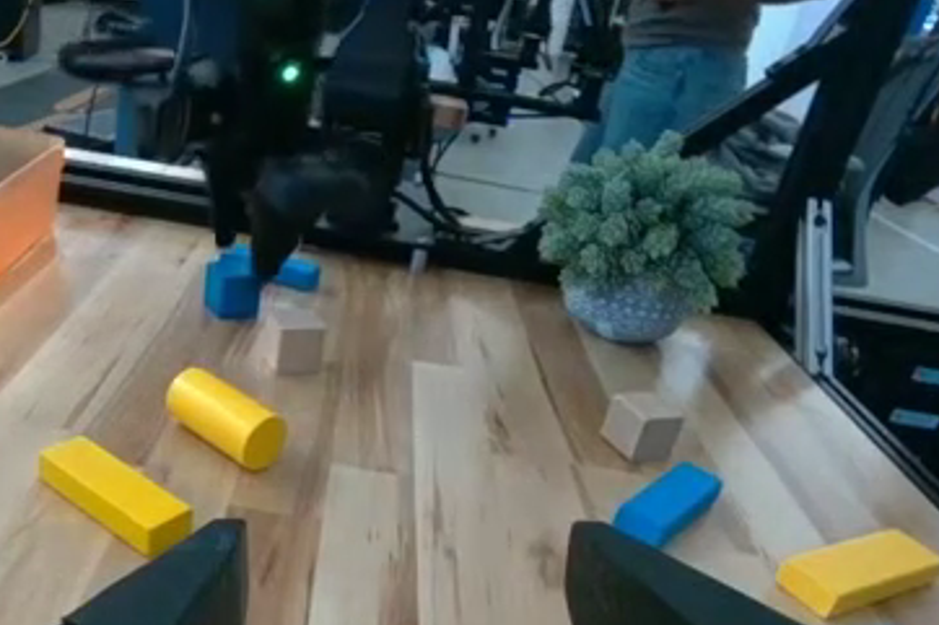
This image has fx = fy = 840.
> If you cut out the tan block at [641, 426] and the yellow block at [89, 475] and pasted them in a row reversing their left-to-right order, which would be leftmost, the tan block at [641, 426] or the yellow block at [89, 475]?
the tan block
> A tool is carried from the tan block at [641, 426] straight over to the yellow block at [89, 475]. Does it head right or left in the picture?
left
